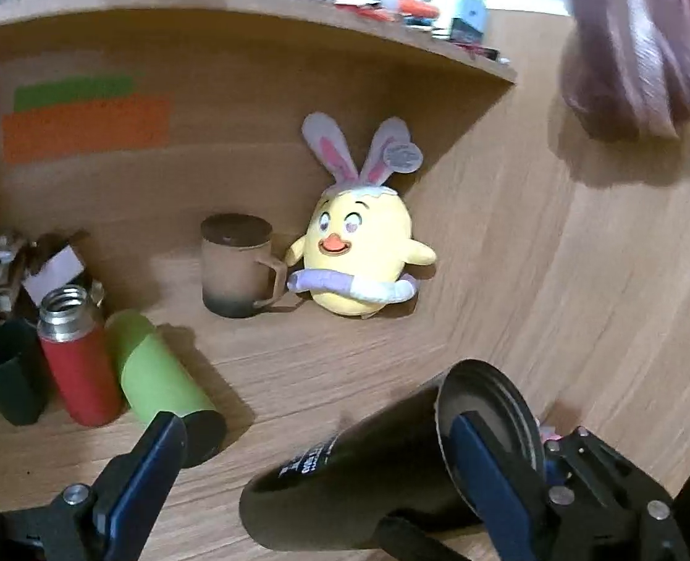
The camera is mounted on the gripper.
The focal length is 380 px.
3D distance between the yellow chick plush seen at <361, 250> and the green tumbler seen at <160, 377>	278 millimetres
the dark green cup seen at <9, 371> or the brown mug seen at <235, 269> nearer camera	the dark green cup
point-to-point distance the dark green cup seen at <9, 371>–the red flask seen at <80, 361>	73 millimetres
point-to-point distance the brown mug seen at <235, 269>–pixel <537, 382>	382 millimetres
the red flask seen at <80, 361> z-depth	244 millimetres
